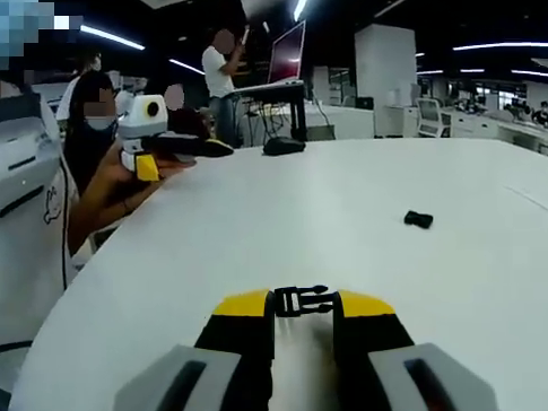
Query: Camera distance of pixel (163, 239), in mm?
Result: Close to 240 millimetres.
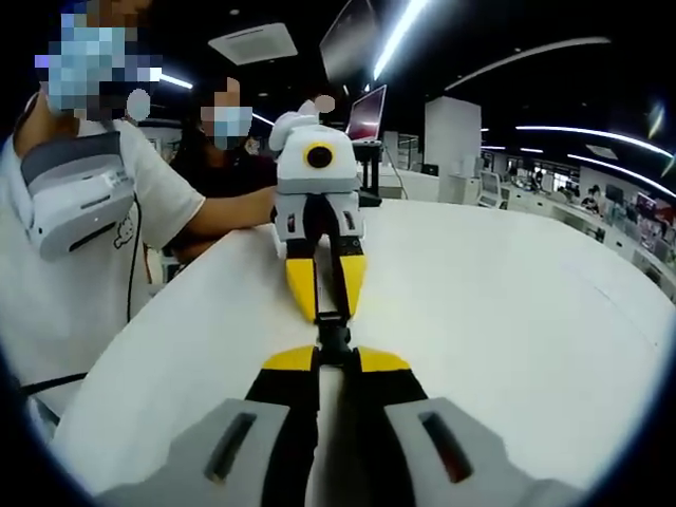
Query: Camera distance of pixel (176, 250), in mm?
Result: Close to 377 millimetres.
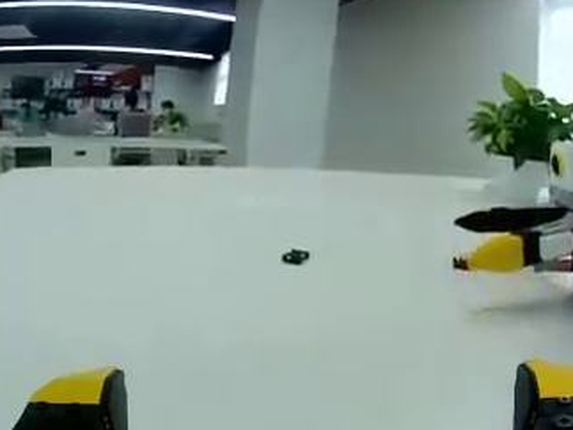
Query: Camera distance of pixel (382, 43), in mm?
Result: Close to 3342 millimetres.
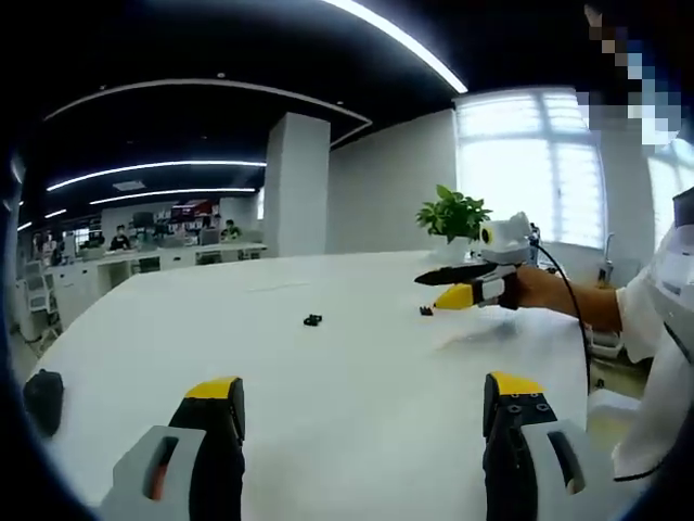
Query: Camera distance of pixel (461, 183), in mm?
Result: Close to 2312 millimetres.
